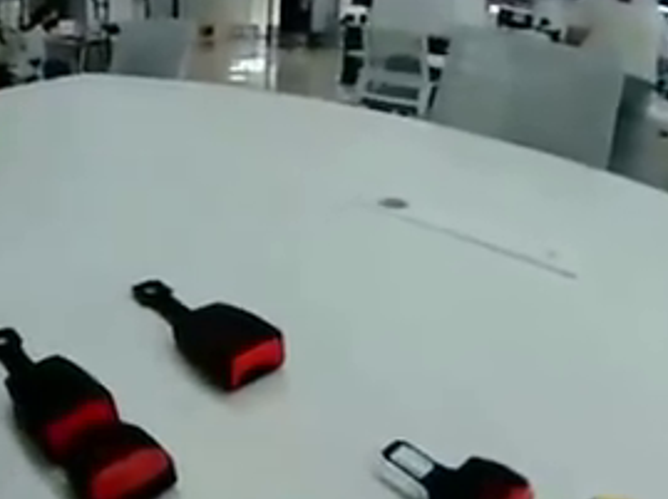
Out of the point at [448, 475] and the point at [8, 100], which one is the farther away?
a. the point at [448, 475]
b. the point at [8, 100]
b.

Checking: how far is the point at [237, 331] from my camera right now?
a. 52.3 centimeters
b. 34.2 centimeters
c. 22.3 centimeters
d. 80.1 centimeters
b.

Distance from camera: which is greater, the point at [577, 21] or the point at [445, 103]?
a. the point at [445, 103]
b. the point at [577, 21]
b.

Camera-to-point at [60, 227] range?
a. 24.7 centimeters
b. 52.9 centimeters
b.

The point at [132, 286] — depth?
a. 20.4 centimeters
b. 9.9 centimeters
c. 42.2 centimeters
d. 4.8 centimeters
c.

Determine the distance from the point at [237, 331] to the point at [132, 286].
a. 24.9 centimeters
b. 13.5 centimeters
b.

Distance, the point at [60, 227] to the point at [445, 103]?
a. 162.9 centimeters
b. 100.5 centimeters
b.

